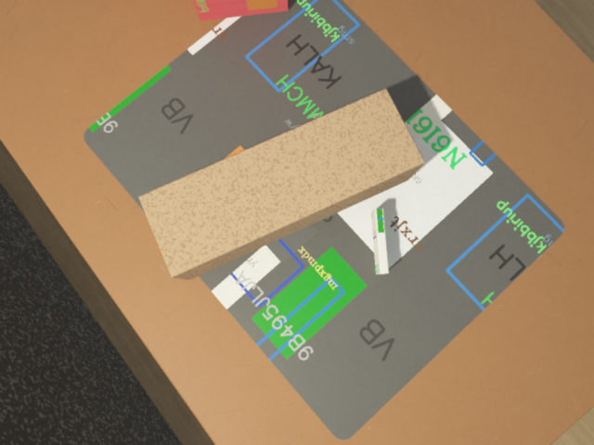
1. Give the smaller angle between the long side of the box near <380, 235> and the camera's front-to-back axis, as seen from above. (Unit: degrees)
About 3 deg.
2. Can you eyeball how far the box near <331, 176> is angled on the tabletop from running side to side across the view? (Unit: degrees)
About 25 deg.
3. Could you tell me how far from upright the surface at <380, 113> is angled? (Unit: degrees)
About 90 deg.
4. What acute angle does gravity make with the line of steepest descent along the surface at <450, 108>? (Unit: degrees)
About 88 deg.
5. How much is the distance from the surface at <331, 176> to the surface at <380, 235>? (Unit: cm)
About 8 cm.
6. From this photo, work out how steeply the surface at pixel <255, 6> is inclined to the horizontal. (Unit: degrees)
About 90 deg.
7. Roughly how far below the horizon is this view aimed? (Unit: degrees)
About 81 deg.
